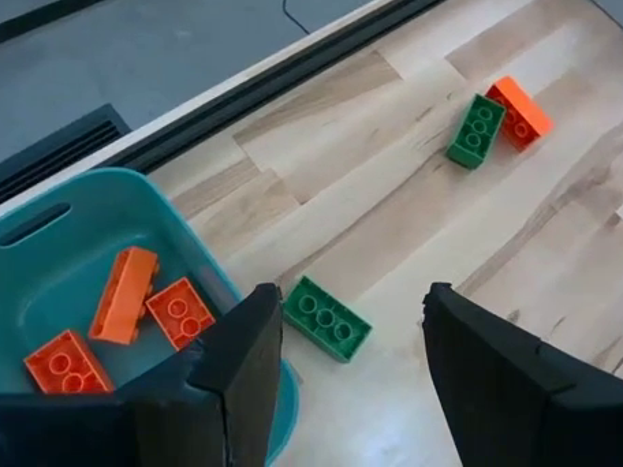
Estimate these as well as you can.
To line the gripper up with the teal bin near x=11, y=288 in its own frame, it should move 21.7 centimeters left and 8.7 centimeters down.
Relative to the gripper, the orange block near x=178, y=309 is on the left.
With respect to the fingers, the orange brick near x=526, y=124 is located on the right.
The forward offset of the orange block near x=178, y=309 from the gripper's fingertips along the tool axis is 17.3 centimeters.
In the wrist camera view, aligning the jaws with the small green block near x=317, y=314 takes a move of 0.8 centimeters left and 11.3 centimeters down.
